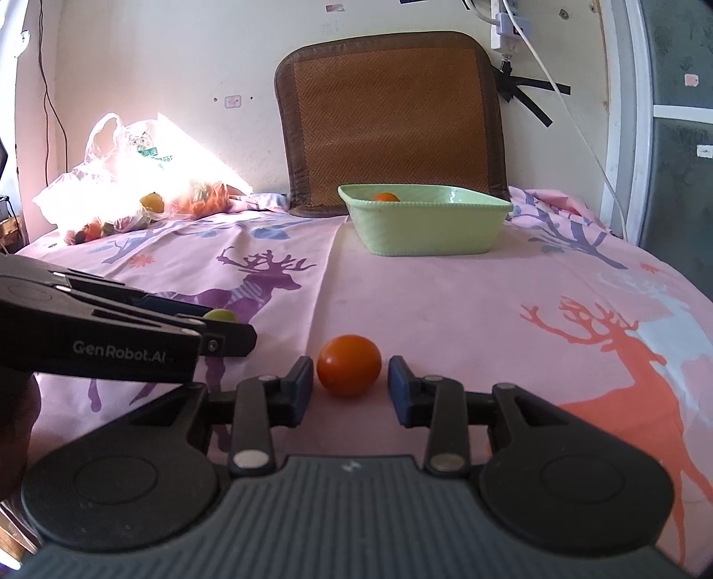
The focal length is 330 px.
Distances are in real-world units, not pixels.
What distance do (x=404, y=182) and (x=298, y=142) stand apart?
0.657 ft

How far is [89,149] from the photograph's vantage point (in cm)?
41.7

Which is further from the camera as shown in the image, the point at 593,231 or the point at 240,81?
the point at 240,81

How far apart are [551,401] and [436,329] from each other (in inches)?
3.30

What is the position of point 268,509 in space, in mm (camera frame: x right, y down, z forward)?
(-13, 36, 43)

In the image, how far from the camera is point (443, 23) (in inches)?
17.02

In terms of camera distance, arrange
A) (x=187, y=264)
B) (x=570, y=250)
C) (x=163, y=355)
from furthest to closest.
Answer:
(x=570, y=250) → (x=187, y=264) → (x=163, y=355)

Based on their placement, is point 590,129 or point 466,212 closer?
point 466,212

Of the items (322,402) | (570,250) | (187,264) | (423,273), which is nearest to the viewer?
(322,402)

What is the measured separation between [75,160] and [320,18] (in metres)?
0.676

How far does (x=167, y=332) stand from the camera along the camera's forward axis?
94mm

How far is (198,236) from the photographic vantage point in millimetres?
403

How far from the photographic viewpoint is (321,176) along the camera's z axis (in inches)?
22.15

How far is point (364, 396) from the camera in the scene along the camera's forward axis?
0.459 ft

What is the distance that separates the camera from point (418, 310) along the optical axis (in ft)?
0.716

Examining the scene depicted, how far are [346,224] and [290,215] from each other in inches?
6.03

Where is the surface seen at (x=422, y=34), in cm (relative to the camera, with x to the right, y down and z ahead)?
(12.6, -42.7, 43.9)

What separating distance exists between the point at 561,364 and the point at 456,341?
66 millimetres

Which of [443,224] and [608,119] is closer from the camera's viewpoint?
[443,224]

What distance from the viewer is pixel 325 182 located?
22.27 inches

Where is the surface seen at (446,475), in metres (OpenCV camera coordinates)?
(0.018, 0.036, 0.053)

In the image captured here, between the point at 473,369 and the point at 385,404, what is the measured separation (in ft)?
0.180

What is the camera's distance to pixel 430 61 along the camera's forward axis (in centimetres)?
45.3
